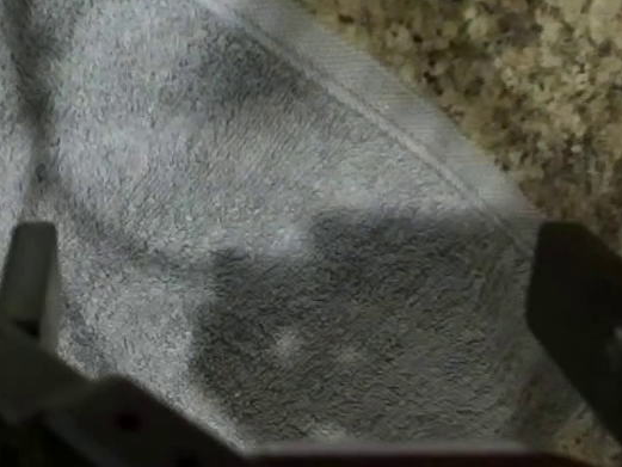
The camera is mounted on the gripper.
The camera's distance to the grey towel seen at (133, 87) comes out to 0.328 meters.
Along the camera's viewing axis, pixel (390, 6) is 0.342 meters out.
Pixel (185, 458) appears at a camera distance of 0.087 meters.
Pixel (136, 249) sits 0.344 meters from the camera.
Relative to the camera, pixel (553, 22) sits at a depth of 0.356 meters.
